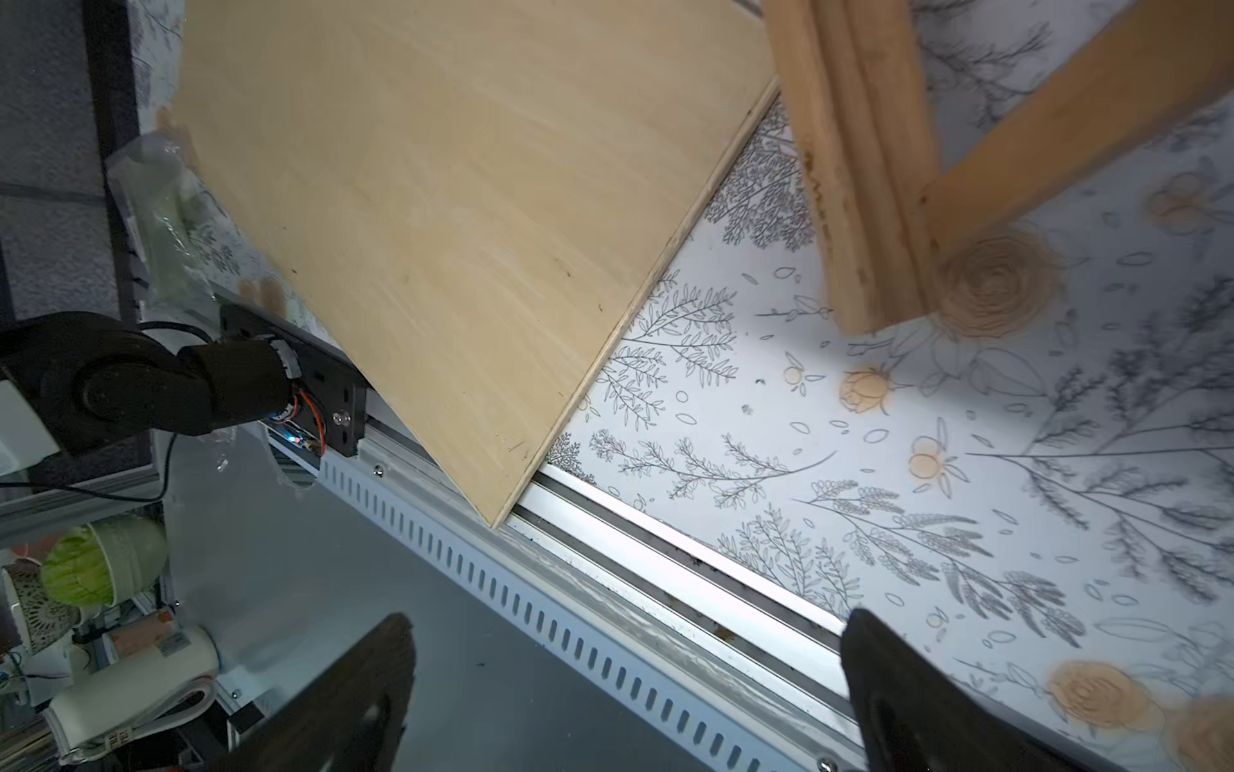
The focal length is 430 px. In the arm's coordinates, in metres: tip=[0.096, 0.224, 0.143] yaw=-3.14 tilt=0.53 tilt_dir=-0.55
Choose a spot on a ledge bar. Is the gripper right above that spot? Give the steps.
Ledge bar: at (862, 168)
Spot straight below the gripper: (746, 450)
Offset right in the picture ≈ 0.038 m
Offset up in the picture ≈ 0.104 m
Picture right, in the arm's axes = (cos(yaw), sin(yaw)) = (cos(-3.14), sin(-3.14)) = (-1.000, -0.002)
Picture up, in the arm's axes = (-sin(yaw), cos(yaw)) = (0.002, -1.000)
Move = offset right × picture right + offset up × picture up = 0.038 × (-1.000, -0.002) + 0.104 × (0.002, -1.000) = (-0.038, -0.104) m
Target = tip + move = (0.096, 0.224) + (-0.038, -0.104) = (0.058, 0.120) m
Distance to move = √((-0.038)² + (-0.104)²) = 0.111 m
Lined up (within 0.02 m)? 0.111 ≥ 0.02, so no
